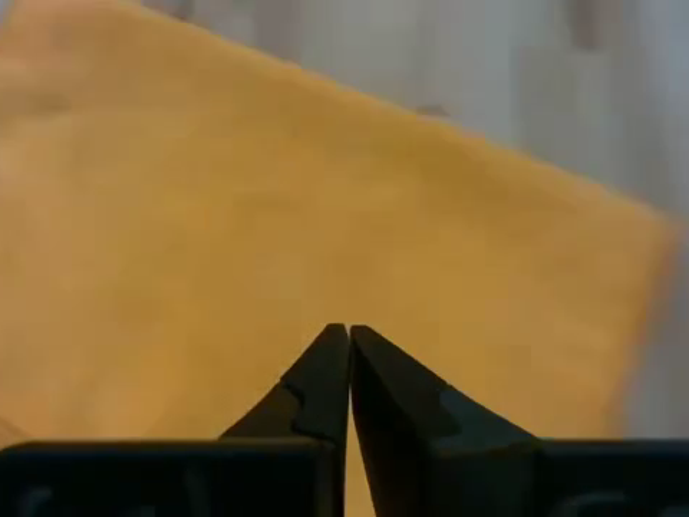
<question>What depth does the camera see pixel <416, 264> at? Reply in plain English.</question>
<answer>Pixel <416, 264> sits about 19.1 centimetres away.</answer>
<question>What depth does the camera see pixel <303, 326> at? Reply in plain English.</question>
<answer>Pixel <303, 326> sits about 17.7 centimetres away.</answer>
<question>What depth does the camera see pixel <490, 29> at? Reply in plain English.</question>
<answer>Pixel <490, 29> sits about 24.9 centimetres away.</answer>
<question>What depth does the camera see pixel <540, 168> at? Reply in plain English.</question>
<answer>Pixel <540, 168> sits about 21.5 centimetres away.</answer>
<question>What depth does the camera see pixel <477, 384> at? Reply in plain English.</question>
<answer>Pixel <477, 384> sits about 17.4 centimetres away.</answer>
